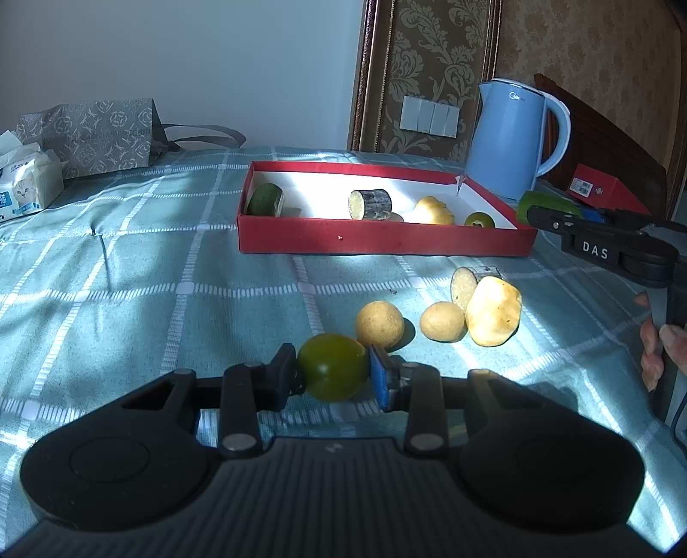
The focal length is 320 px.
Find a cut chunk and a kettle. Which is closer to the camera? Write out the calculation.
Cut chunk: pixel (372, 205), depth ≈ 31.1 cm
Kettle: pixel (511, 137), depth ≈ 49.8 cm
Depths: 31.1 < 49.8
Answer: cut chunk
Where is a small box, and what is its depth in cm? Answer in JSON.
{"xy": [601, 189], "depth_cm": 54.7}
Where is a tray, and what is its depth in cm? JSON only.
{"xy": [387, 247], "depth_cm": 27.7}
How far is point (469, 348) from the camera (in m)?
0.194
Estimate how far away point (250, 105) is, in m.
0.666
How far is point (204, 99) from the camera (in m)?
0.631
